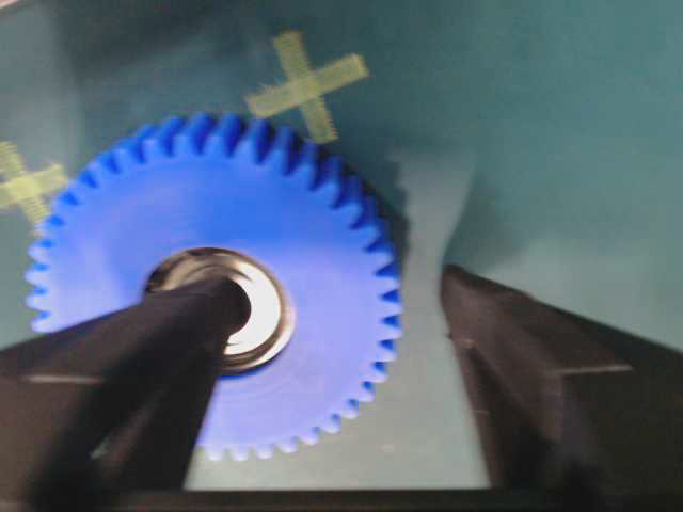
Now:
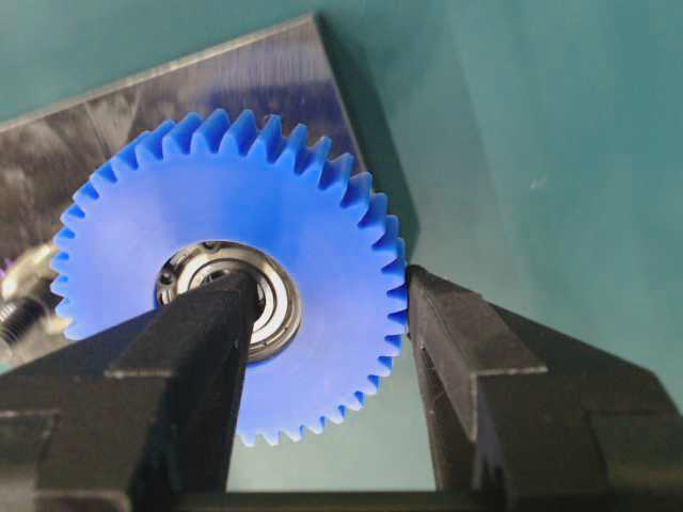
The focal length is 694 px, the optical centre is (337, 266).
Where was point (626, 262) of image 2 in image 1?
out of view
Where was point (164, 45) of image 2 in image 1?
out of view
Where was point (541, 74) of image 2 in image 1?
out of view
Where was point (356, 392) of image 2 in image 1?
moved
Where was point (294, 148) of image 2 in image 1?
moved
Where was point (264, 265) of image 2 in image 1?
moved
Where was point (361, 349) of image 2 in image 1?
moved
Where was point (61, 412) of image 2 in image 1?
on the gripper
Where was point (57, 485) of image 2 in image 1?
on the gripper
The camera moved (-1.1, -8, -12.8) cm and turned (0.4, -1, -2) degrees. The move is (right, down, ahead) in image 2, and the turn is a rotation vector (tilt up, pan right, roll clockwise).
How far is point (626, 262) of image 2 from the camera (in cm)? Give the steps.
Match in image 1: out of view, so can't triangulate
Depth by eye: about 25.5 cm
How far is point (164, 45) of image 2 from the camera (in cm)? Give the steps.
Match in image 1: out of view, so can't triangulate
Depth by eye: about 22.7 cm
